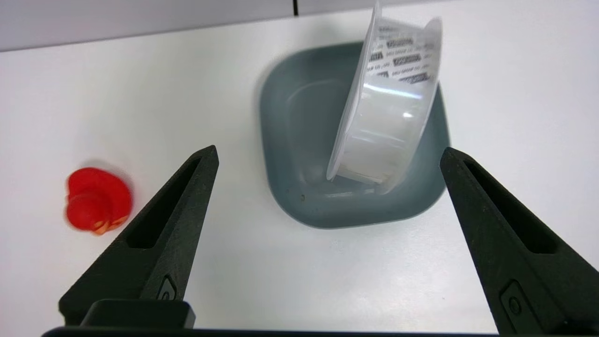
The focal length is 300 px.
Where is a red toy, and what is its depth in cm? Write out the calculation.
Location: (98, 199)
Edge pixels: (97, 234), (101, 170)
Span in the image = √((101 − 97)² + (234 − 170)²) = 64 px
Physical span ≈ 4.9 cm
Distance from the camera = focal length × physical span ÷ span in the image = 300 × 4.9 ÷ 64 = 23.0 cm
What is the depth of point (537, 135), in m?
0.251
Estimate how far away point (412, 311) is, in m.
0.240
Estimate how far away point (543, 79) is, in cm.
25.6
